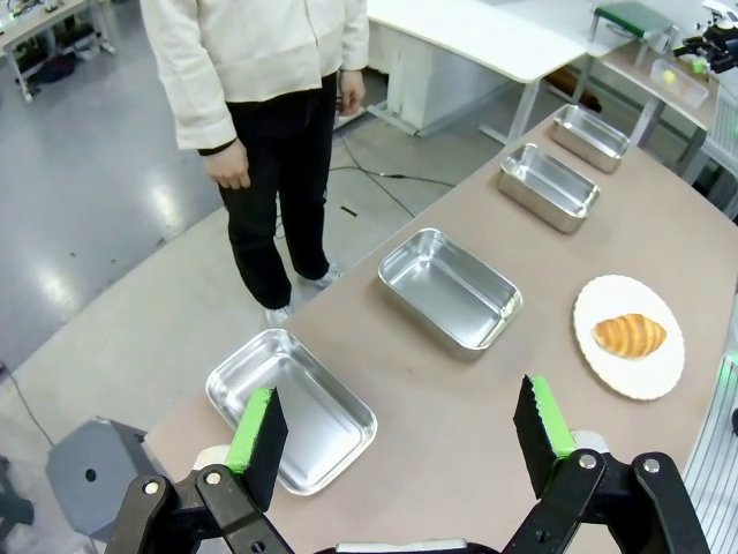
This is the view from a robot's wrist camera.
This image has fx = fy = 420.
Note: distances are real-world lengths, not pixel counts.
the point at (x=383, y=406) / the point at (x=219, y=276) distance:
1356 millimeters.
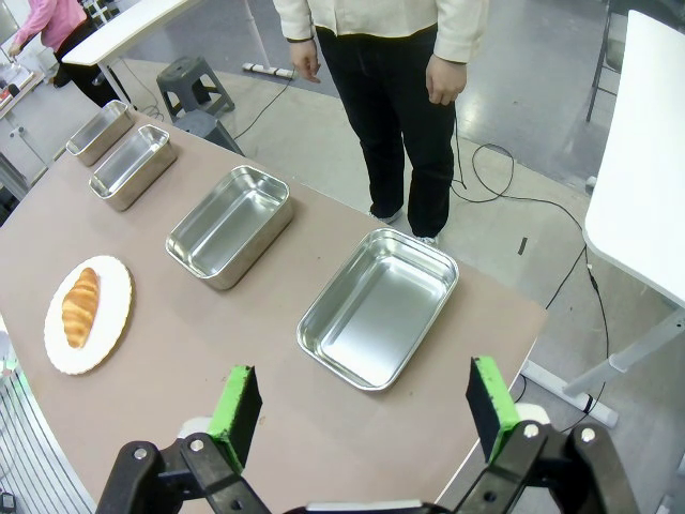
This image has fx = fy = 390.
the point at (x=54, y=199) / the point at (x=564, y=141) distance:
2151 millimeters.
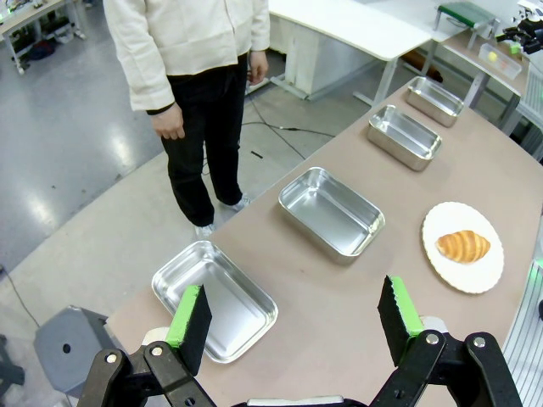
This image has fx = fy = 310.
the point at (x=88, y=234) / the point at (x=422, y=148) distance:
1683 millimeters.
